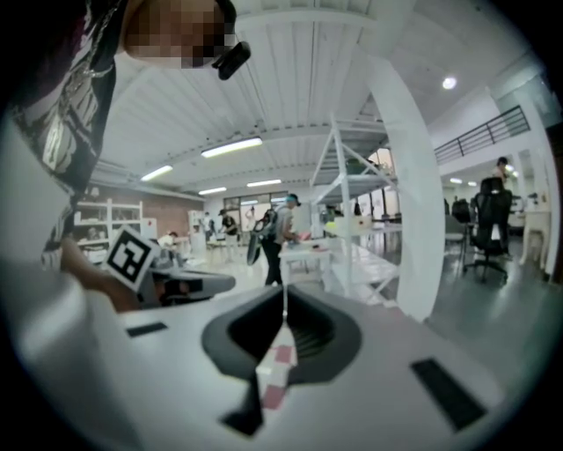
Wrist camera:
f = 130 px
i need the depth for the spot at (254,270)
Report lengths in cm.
295
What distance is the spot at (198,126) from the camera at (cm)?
181
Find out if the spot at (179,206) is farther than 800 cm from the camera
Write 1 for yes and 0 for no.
0
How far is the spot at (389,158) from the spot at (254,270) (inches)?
254
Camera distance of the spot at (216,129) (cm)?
203
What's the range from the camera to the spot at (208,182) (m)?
4.05
